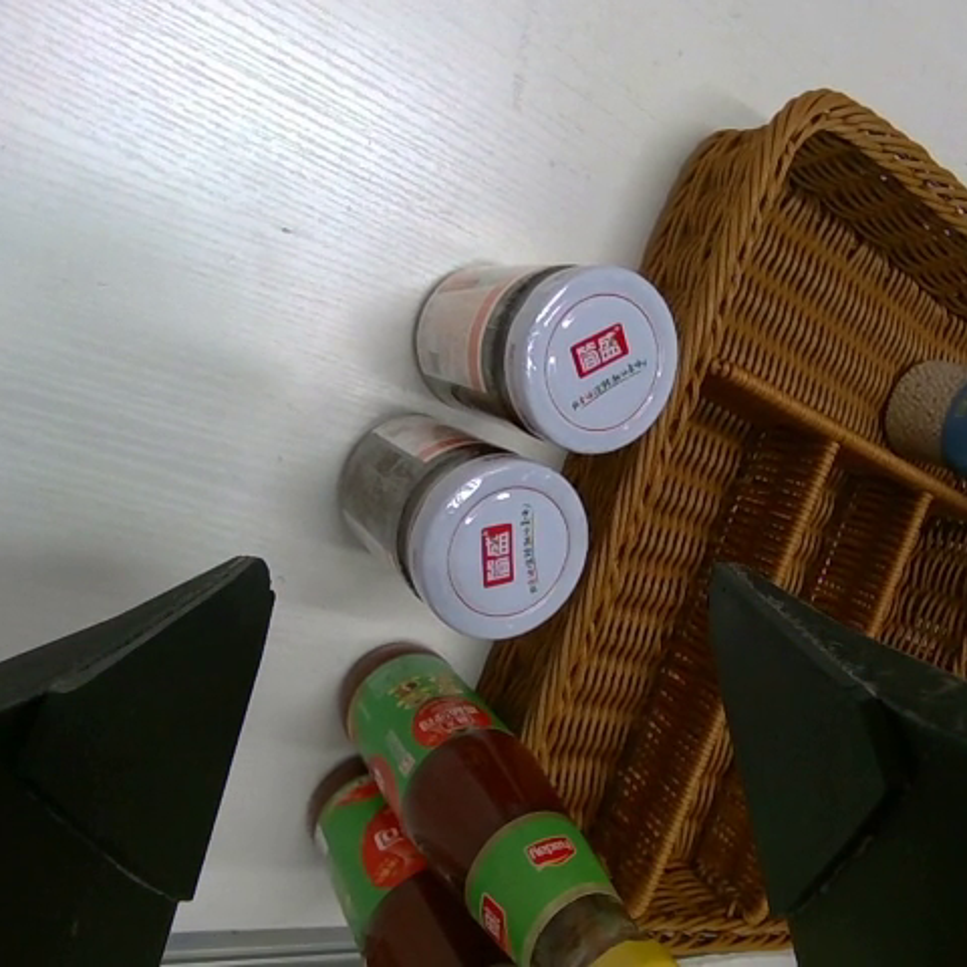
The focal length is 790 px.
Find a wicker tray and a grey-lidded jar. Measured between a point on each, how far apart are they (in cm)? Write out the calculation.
Wicker tray: pixel (820, 260), depth ≈ 40.7 cm
Grey-lidded jar: pixel (480, 524), depth ≈ 24.9 cm
Gap in the image plane ≈ 21.3 cm
Depth gap = 40.7 - 24.9 = 15.8 cm
Total distance = √(gap in the image plane² + depth gap²) = √(21.3² + 15.8²) = 26.5 cm
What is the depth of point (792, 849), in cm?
10.4
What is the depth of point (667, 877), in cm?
44.3
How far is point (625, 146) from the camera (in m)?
0.347
